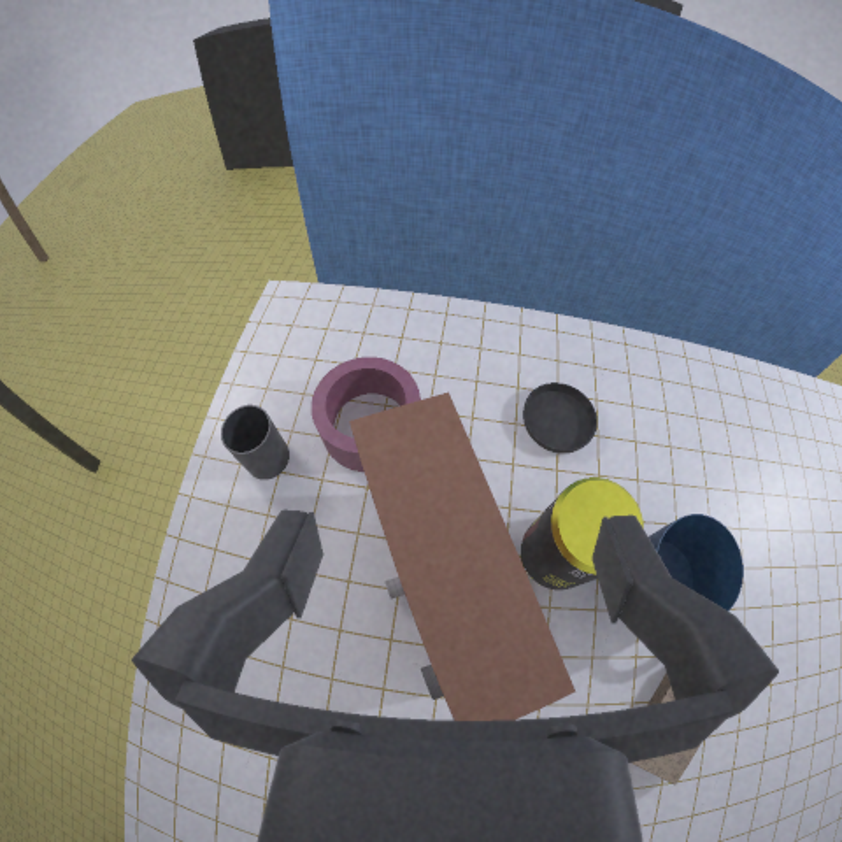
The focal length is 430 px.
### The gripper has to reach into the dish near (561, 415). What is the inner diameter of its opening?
approximately 78mm

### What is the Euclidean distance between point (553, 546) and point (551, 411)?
approximately 196mm

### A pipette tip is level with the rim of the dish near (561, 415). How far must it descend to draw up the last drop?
approximately 12mm

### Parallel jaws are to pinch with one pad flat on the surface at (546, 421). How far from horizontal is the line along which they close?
approximately 90°

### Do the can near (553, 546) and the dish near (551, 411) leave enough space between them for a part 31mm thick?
yep

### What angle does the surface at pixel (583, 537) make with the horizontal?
approximately 0°

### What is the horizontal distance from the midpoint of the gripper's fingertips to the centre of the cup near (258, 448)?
approximately 219mm

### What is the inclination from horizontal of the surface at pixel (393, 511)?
approximately 0°

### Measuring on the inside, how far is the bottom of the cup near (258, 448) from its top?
approximately 61mm

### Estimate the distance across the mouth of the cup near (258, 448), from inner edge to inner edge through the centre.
approximately 46mm

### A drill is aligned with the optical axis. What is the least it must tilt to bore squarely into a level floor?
approximately 28°

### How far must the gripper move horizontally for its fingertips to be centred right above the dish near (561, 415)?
approximately 227mm

